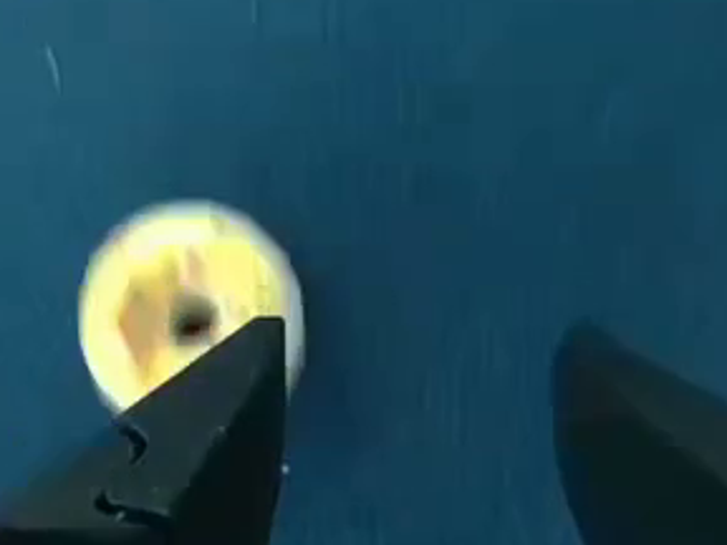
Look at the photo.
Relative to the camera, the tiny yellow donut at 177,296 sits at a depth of 18.5 centimetres.
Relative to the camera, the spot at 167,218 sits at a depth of 18.7 centimetres.
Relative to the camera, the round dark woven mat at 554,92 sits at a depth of 19.8 centimetres.
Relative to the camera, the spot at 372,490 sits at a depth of 19.6 centimetres.
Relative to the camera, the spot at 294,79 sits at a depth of 20.0 centimetres.
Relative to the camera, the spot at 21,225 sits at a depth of 20.0 centimetres.
